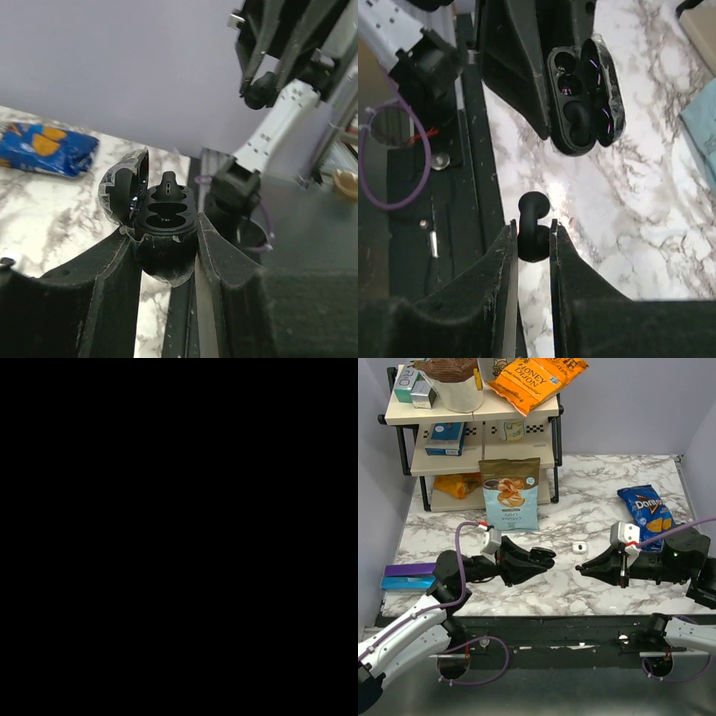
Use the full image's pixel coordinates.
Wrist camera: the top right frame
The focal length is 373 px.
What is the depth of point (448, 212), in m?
0.527
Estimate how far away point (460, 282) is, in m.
0.088
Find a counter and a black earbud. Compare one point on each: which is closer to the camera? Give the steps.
Counter: at (654, 208), depth ≈ 54.3 cm
Black earbud: at (530, 208), depth ≈ 14.7 cm
Compare the depths: 14.7 < 54.3
Answer: black earbud
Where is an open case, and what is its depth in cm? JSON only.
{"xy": [582, 95], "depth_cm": 22.6}
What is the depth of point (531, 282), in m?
0.485
